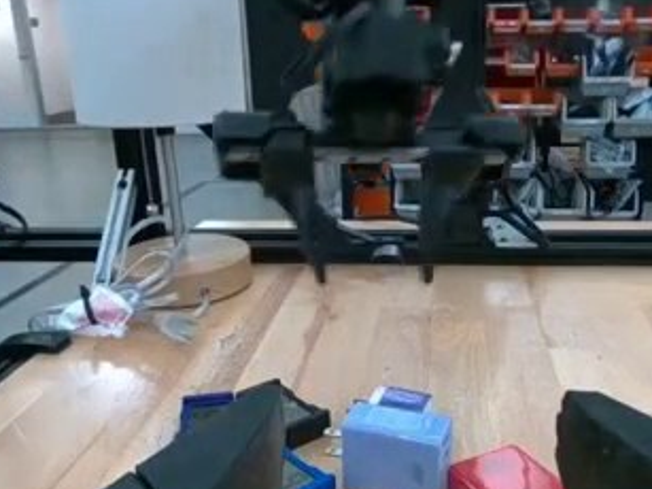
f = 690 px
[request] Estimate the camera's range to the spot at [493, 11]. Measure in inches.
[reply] 92.6 in
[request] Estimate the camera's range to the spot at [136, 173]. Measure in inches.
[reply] 30.7 in
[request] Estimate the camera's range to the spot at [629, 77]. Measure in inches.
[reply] 88.6 in
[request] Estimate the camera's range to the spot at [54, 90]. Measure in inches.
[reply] 186.1 in
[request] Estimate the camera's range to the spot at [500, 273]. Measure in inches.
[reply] 28.7 in
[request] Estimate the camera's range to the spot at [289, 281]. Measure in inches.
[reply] 28.9 in
